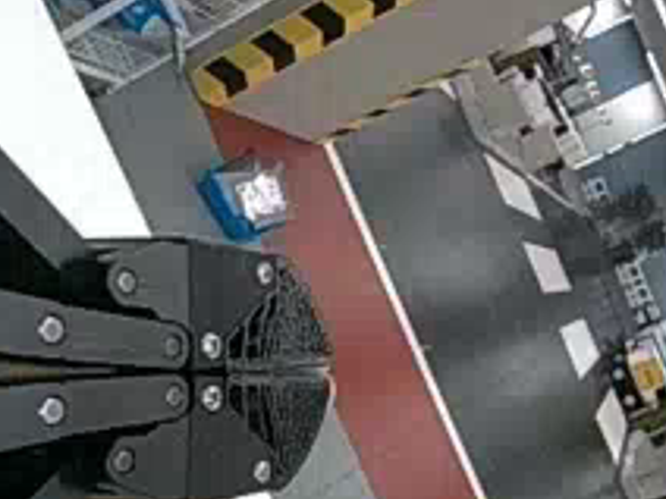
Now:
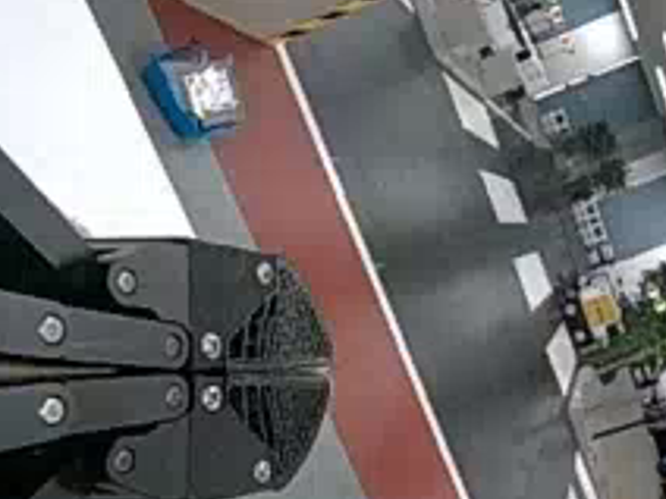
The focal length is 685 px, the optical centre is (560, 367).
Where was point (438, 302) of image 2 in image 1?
[484, 377]
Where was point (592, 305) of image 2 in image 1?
[640, 368]
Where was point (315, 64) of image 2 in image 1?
[362, 157]
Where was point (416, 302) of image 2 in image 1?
[462, 379]
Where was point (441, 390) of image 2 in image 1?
[490, 467]
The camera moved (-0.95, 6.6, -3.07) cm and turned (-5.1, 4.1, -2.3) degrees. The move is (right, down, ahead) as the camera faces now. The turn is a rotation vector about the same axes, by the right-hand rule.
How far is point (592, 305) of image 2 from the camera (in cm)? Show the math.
In image 1: (640, 368)
Lens distortion: small
Without the rotation = (640, 368) rotated by (5.1, -4.1, 2.3) degrees = (592, 309)
Disparity in y = 309 - 305 = 4 px, too small to triangulate
Depth ≈ 909.5 cm
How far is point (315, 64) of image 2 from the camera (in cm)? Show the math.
In image 1: (362, 157)
Lens distortion: small
Without the rotation = (362, 157) rotated by (5.1, -4.1, 2.3) degrees = (310, 73)
Disparity in y = 73 - 64 = 9 px, too small to triangulate
Depth ≈ 337.8 cm
